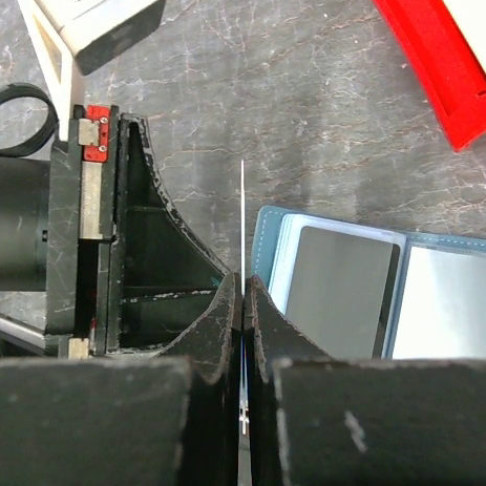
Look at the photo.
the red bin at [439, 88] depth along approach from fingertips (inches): 4
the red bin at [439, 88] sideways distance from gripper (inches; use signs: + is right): 4
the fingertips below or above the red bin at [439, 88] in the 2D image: below
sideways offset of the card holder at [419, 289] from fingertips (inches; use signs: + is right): 4
